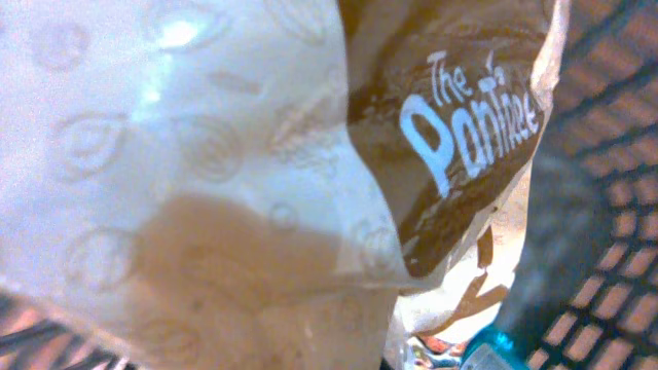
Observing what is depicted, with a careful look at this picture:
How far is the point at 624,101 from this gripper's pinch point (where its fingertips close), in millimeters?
231

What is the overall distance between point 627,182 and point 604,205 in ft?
0.097

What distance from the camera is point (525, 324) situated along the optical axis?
28.4 cm

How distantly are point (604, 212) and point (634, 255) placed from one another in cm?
4.6

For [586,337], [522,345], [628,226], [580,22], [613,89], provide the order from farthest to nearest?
[522,345] > [628,226] > [586,337] > [613,89] > [580,22]

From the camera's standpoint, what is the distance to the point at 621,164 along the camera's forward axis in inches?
9.90

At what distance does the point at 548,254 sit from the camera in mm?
287

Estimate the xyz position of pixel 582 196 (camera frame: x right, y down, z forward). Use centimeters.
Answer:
(21.9, 1.0, 28.7)

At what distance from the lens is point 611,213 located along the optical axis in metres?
0.274

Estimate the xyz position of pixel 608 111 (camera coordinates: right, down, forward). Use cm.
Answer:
(18.5, -4.9, 21.9)

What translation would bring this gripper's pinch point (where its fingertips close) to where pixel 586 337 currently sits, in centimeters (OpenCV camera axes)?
(18.5, 7.5, 14.1)

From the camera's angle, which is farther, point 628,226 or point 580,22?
point 628,226

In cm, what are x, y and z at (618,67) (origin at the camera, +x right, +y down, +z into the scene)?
(16.5, -6.8, 18.9)

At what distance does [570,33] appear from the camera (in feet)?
0.623

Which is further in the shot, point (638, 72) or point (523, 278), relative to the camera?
point (523, 278)

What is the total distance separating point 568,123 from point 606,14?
101 mm

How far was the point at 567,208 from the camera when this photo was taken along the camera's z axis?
0.945 ft

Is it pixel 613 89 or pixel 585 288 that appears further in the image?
pixel 585 288

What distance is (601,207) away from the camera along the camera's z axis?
0.280 metres

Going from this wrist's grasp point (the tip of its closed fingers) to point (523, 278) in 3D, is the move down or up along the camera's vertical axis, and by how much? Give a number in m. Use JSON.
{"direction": "down", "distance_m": 0.046}

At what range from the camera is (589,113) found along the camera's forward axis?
23.1 cm

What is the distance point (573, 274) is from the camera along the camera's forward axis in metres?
0.279

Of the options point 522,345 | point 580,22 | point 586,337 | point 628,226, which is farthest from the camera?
point 522,345

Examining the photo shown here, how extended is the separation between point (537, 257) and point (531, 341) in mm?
70

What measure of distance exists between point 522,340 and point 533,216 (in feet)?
0.349
